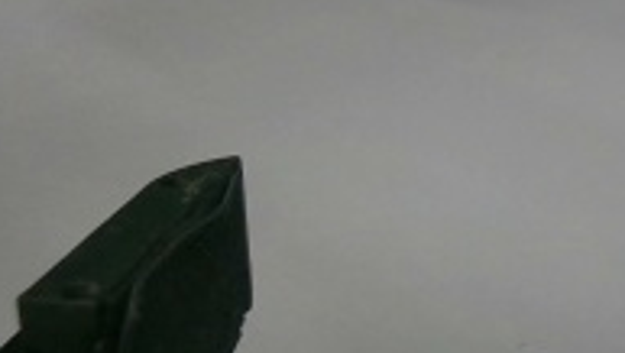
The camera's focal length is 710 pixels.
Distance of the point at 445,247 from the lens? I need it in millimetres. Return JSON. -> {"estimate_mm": 201}
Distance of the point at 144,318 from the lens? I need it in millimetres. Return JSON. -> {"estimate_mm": 72}
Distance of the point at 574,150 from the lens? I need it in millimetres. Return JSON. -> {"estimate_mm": 209}
